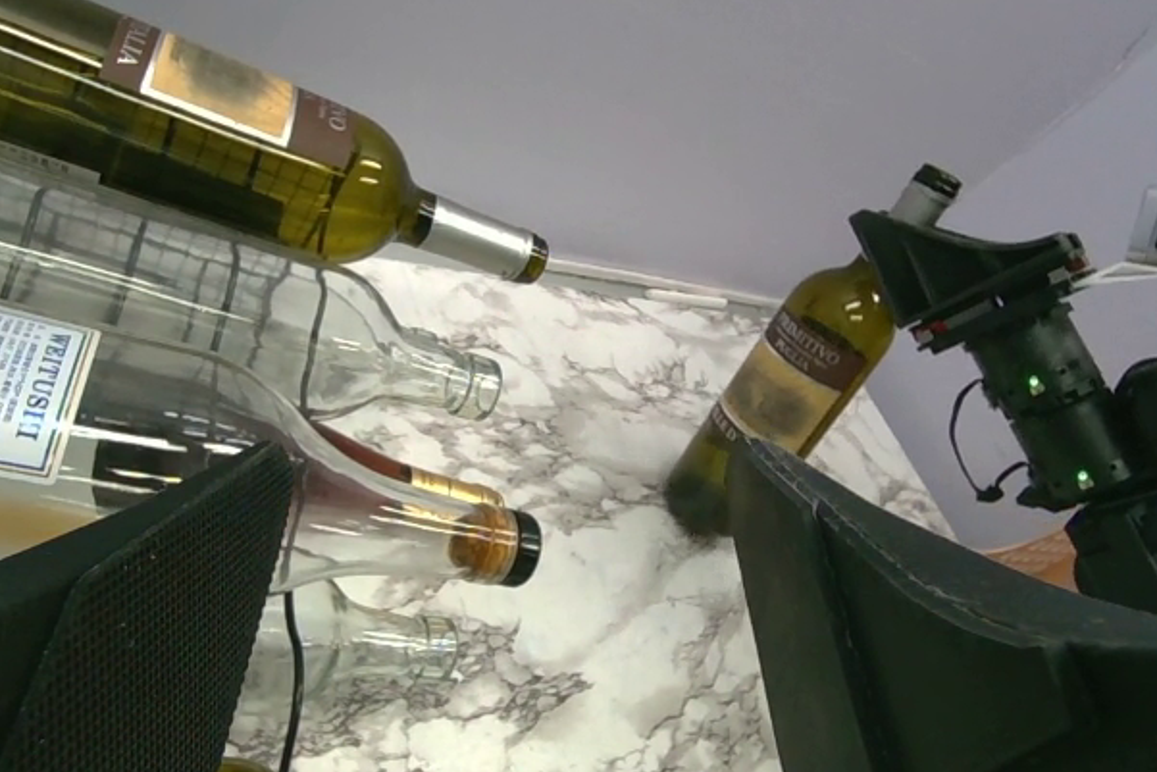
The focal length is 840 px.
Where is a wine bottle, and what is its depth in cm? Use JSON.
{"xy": [14, 64], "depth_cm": 31.4}
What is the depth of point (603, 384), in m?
0.682
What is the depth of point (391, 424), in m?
0.533
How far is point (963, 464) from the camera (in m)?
0.895
